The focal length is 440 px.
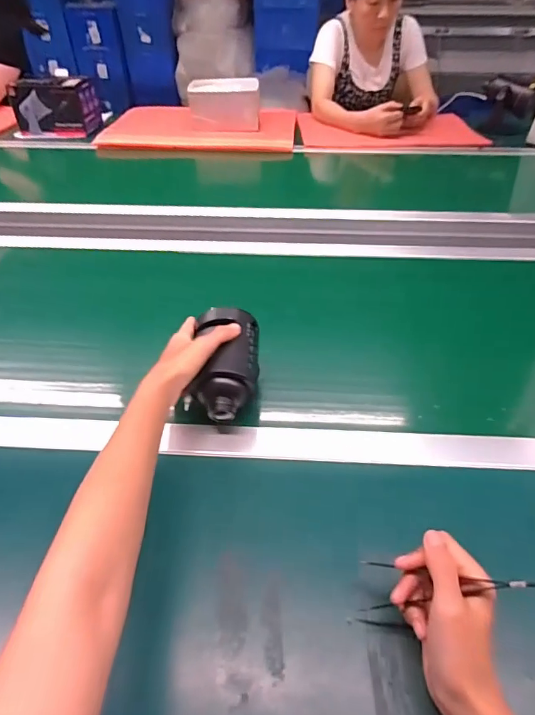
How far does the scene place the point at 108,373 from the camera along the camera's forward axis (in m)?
0.623

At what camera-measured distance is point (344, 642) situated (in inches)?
13.68

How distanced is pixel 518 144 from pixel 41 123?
4.663ft

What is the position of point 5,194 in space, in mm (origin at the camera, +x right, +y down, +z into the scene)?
(-1128, -703, 1932)

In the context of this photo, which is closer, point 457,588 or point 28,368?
point 457,588

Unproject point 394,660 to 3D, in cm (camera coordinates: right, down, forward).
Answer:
(9.7, 23.0, 33.9)

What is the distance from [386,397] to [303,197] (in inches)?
47.92

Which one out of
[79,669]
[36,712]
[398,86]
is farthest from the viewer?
[398,86]

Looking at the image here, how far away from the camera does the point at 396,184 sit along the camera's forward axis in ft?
5.030

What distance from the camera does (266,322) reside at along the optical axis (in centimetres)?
67.8

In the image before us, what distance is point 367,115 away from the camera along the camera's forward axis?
125.5 centimetres

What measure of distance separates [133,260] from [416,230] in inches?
21.53

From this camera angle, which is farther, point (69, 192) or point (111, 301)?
point (69, 192)

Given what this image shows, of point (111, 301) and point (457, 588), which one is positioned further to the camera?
point (111, 301)

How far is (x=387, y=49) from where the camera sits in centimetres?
141.9

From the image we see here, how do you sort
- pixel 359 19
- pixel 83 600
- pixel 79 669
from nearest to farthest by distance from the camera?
pixel 79 669
pixel 83 600
pixel 359 19

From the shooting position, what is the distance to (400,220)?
2.877 feet

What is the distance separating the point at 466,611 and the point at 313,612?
4.81 inches

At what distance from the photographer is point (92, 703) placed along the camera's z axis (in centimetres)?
23.4

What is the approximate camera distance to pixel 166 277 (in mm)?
642

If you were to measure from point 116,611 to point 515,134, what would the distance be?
1.560 meters

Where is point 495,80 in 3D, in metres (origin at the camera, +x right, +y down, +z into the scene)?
(0.664, -0.807, 1.264)

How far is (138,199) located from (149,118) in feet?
0.856
